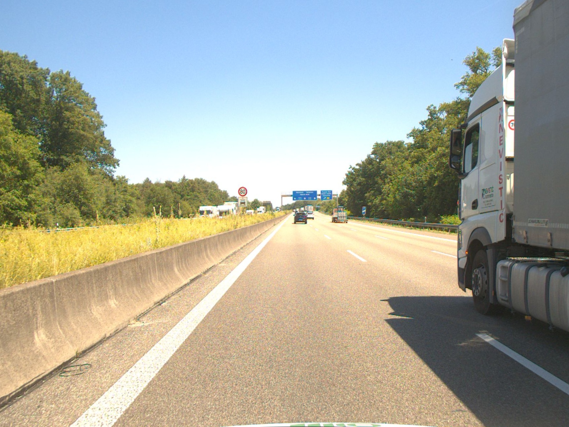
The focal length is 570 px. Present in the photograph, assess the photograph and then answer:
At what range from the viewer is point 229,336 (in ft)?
24.2

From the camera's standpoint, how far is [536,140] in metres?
7.03

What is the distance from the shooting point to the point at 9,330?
5.02 metres

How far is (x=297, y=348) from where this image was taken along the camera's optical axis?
261 inches

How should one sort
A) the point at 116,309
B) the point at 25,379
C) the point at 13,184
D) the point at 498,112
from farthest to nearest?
the point at 13,184, the point at 498,112, the point at 116,309, the point at 25,379

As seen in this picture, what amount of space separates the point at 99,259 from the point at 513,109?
6210mm

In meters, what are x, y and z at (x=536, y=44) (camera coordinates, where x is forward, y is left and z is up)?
(7.04, -3.14, 2.00)

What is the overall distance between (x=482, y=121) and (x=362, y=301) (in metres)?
3.73

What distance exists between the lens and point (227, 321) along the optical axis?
8.38 metres

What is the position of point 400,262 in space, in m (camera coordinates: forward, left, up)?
(19.47, -3.97, -1.58)

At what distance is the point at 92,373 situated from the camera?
5689mm

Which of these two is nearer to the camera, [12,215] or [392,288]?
[392,288]

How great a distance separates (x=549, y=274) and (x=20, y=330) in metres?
5.65

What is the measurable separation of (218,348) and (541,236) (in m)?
4.07

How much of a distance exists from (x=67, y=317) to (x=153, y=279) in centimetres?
391

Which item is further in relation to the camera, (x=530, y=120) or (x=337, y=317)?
(x=337, y=317)

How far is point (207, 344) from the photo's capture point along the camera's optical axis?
690 cm

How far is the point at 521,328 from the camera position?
25.0 feet

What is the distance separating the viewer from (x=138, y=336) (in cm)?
739

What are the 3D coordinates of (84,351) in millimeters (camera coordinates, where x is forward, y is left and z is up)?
(6266, 2149, -1415)

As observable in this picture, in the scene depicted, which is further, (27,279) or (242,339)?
(242,339)

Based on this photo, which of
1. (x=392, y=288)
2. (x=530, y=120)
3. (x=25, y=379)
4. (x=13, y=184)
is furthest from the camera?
(x=13, y=184)

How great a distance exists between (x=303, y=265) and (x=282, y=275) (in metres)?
3.49
